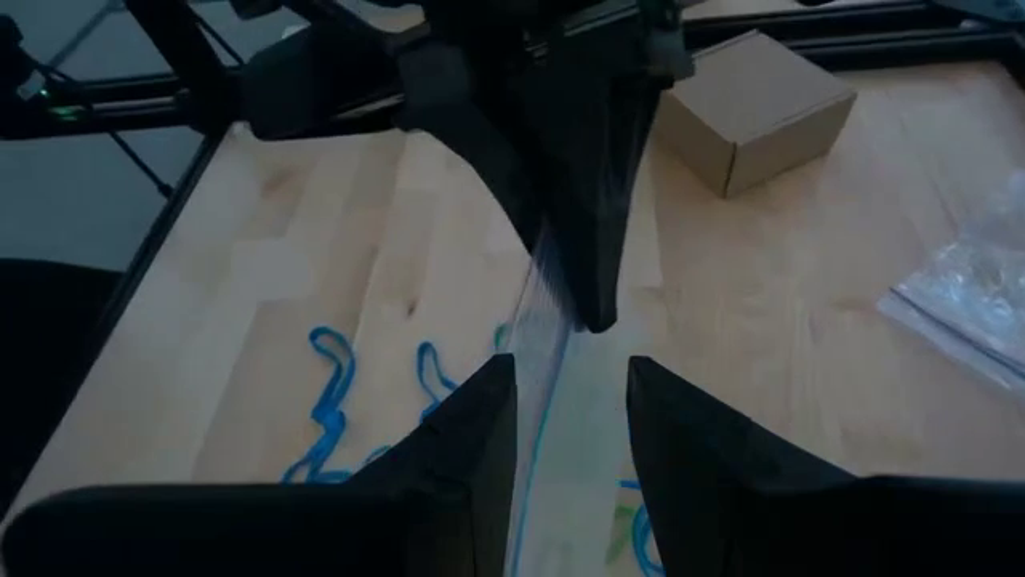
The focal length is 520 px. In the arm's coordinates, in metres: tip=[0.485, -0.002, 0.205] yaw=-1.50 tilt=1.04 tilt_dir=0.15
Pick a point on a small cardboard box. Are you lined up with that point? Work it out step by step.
Small cardboard box: at (753, 117)
Going straight down, the gripper lands at: (586, 570)
Gap right in the picture ≈ 0.138 m
Gap up in the picture ≈ 0.270 m
Picture right, in the arm's axes = (cos(yaw), sin(yaw)) = (cos(-1.50), sin(-1.50)) = (0.071, -0.997)
Picture up, in the arm's axes = (-sin(yaw), cos(yaw)) = (0.997, 0.071)
Move = gap right × picture right + gap up × picture up = 0.138 × (0.071, -0.997) + 0.270 × (0.997, 0.071) = (0.279, -0.118) m
Goal = tip + move = (0.485, -0.002) + (0.279, -0.118) = (0.764, -0.120) m
Length of the move = √(0.279² + (-0.118)²) = 0.303 m
Lined up (within 0.02 m)? 0.303 ≥ 0.02, so no
